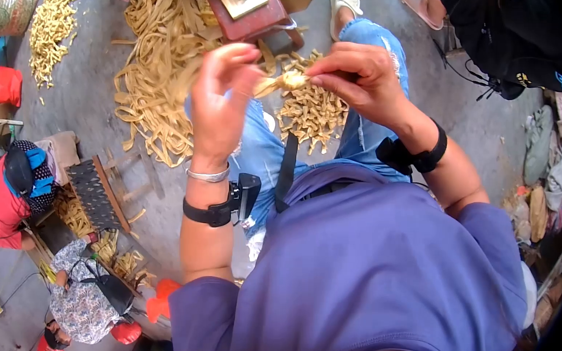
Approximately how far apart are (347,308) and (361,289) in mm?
22

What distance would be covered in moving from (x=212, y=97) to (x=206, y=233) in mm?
176

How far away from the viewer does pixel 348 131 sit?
45.3 centimetres

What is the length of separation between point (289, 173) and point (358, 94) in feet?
0.835

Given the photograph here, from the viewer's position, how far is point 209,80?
0.200m

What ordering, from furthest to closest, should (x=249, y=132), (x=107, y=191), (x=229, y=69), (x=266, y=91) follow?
(x=107, y=191) → (x=249, y=132) → (x=266, y=91) → (x=229, y=69)

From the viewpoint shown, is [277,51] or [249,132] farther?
[277,51]

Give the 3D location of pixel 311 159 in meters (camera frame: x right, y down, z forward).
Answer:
(0.125, -0.065, 0.911)

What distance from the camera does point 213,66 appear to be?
0.649 feet

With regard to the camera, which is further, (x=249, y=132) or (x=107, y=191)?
(x=107, y=191)

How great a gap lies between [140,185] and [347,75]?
1.104 metres

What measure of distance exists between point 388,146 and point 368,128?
11.8 centimetres

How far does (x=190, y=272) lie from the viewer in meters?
0.289

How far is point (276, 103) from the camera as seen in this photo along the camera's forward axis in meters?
0.808

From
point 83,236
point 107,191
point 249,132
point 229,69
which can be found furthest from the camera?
point 83,236

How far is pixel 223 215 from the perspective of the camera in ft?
0.914

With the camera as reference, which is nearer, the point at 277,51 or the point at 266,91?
the point at 266,91

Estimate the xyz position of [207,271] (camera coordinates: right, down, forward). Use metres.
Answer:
(-0.104, 0.146, 0.297)

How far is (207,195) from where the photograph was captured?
254 mm

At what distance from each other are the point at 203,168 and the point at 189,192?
0.139 feet

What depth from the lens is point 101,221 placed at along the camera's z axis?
0.700 meters

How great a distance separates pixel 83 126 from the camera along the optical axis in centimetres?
86.9

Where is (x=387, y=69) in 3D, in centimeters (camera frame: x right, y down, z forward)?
(10.6, -9.7, 17.9)
